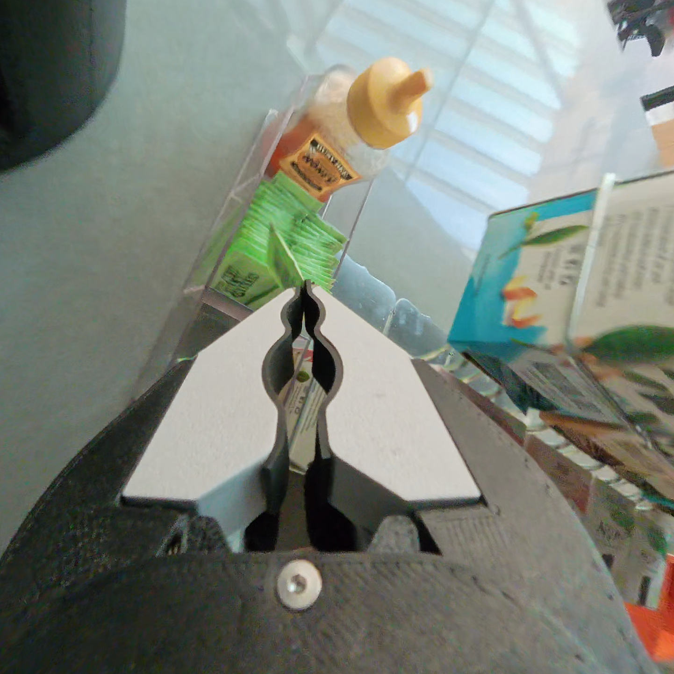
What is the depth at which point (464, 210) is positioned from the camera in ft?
1.344

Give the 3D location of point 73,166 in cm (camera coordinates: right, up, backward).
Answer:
(-14.9, 9.6, -19.5)

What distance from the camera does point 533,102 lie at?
486 mm

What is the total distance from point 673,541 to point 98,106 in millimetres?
1198

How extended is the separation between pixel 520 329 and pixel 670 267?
48 mm

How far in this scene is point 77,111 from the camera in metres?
0.176

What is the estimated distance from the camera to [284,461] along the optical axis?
7.6cm

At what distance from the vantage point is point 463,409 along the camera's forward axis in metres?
0.085

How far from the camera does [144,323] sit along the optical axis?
22.2cm

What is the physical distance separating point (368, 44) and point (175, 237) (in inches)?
9.73

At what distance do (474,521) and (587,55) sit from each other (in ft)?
2.460

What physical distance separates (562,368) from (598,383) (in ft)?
0.054

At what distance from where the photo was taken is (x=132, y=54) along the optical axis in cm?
21.0

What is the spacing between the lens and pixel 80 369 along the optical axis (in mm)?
203

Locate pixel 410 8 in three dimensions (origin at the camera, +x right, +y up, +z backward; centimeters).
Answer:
(6.7, 30.9, -35.0)

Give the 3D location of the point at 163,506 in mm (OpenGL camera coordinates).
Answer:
(-29, -28, -61)

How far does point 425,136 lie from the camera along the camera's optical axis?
1.227 feet

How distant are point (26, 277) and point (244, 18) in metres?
0.227
